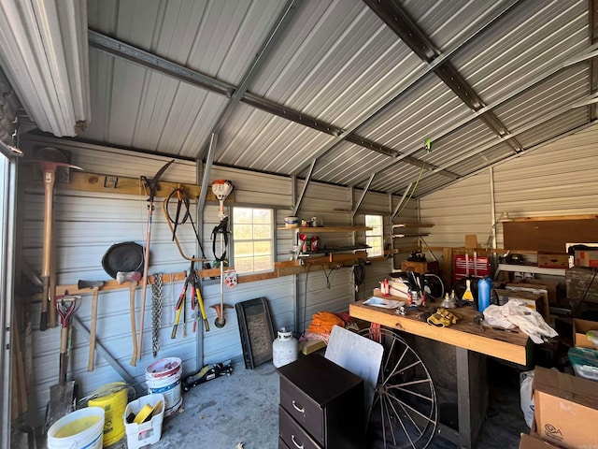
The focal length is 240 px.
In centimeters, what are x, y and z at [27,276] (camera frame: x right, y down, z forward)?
(-223, 43, 197)

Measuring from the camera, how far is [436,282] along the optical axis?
9.69 feet

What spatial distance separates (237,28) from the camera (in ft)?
5.15

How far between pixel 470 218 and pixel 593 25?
3906 millimetres

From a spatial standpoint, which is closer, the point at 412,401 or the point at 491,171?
the point at 412,401

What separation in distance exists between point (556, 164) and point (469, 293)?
4576 millimetres

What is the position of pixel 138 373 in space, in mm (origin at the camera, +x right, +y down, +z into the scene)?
(-1661, 1544, 2486)

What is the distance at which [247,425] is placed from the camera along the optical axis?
6.87ft

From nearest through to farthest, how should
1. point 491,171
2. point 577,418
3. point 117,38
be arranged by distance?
1. point 577,418
2. point 117,38
3. point 491,171

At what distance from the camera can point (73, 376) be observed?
2182 millimetres

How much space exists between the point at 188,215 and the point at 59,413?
1996mm

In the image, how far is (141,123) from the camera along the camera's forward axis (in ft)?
7.35

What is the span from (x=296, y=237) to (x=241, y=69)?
96.5 inches

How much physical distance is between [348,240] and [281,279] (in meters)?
1.70

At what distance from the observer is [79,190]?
224 cm

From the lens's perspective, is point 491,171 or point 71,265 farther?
point 491,171

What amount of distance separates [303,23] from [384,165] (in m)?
2.94

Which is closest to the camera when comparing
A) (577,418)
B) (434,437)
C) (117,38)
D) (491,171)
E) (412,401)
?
(577,418)

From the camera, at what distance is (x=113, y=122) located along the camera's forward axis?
7.08 feet

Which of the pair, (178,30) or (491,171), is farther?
(491,171)

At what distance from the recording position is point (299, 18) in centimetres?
161

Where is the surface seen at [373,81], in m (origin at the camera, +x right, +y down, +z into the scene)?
(0.70, -1.35, 2.28)

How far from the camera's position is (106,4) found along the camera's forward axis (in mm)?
1336
